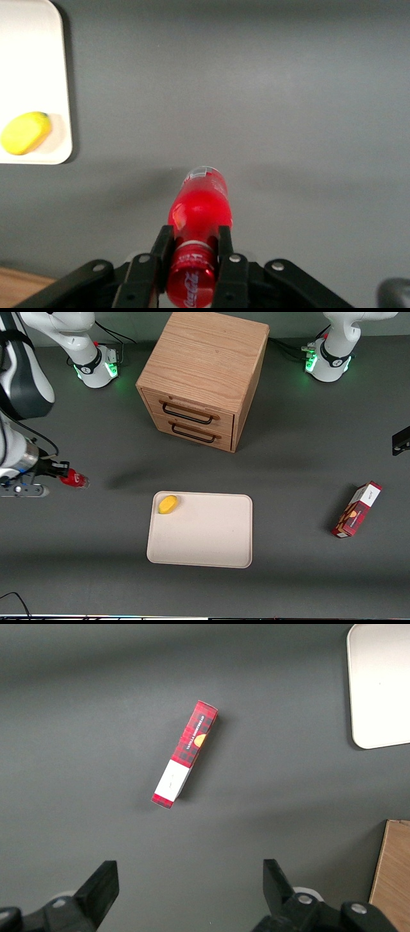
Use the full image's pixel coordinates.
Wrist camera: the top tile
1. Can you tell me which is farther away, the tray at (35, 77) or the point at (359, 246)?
The more distant is the point at (359, 246).
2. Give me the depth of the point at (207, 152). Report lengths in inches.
Roughly 17.7 in.
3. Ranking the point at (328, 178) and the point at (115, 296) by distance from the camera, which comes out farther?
The farther one is the point at (328, 178).
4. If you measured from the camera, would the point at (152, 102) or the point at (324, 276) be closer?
It looks like the point at (152, 102) is nearer.
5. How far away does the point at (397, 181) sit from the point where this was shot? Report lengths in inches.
It's about 19.0 in away.
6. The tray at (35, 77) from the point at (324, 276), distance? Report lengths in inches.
The distance is about 26.4 in.
